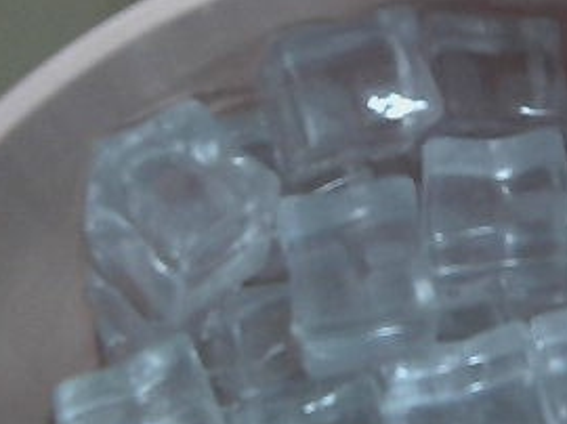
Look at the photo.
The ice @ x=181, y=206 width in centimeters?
3.0 cm, roughly.
